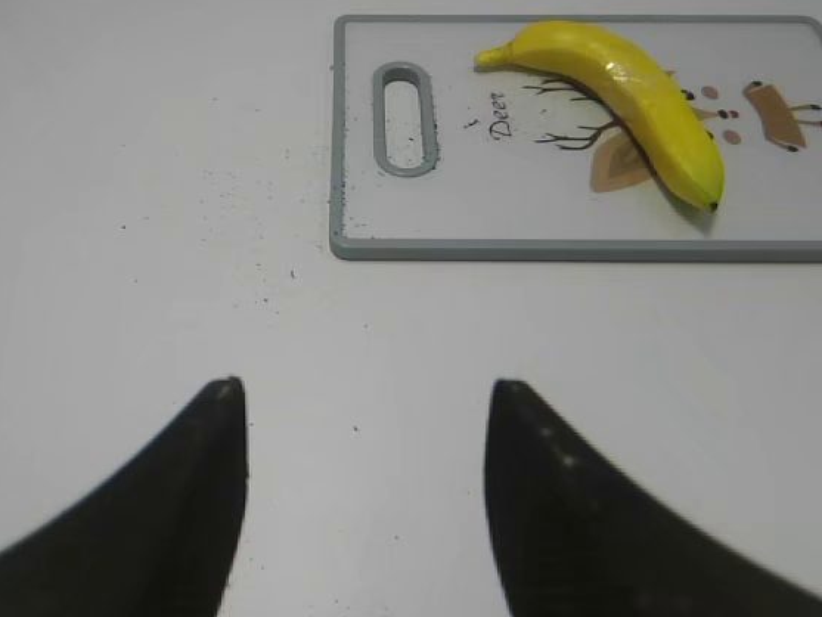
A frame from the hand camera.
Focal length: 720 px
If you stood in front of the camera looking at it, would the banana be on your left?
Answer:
yes
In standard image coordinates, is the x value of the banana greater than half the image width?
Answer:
yes
